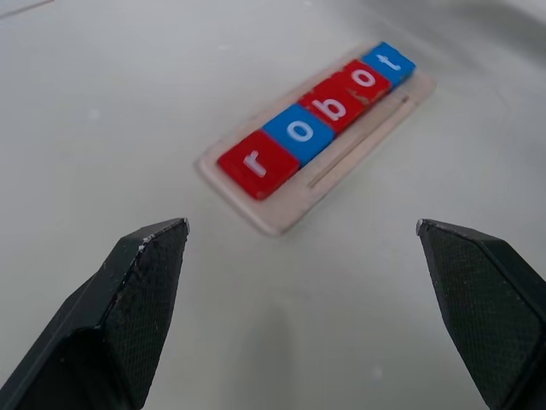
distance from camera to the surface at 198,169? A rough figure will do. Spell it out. one hundred sixty-three millimetres
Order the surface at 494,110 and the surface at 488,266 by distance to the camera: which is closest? the surface at 488,266
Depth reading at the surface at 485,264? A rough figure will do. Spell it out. seventy millimetres
